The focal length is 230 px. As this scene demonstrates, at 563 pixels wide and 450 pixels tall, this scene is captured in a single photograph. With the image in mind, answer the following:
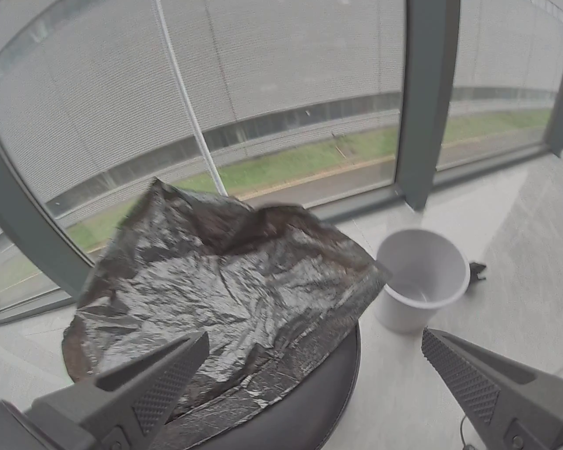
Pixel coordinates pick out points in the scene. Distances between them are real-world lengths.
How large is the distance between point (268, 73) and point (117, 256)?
58.8cm

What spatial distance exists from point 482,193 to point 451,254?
68.5 centimetres

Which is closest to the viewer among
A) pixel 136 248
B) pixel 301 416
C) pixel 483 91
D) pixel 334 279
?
pixel 301 416

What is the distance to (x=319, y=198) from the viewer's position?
35.93 inches

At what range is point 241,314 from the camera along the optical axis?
0.709 ft

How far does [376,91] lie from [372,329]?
761 mm

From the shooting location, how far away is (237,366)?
178 mm

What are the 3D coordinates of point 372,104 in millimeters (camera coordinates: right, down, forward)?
(306, -419, 685)

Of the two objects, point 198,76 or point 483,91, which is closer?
point 198,76

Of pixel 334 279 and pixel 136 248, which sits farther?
pixel 136 248

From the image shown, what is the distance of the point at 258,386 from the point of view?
0.540 ft

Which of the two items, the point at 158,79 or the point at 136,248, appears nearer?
the point at 136,248

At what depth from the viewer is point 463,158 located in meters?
0.934

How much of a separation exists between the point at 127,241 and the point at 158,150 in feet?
1.620

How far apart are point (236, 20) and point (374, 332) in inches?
36.39

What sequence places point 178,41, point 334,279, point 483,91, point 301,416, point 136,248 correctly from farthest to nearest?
point 483,91
point 178,41
point 136,248
point 334,279
point 301,416

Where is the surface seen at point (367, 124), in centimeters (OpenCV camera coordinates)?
(29.9, -36.1, 73.3)

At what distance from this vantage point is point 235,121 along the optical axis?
65.0 cm

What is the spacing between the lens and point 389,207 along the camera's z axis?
897 millimetres

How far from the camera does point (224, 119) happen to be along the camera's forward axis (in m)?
0.639

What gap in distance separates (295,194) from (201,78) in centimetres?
51.9

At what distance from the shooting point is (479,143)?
88.9cm

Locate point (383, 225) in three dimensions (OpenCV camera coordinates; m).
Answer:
(0.401, 0.001, 0.840)
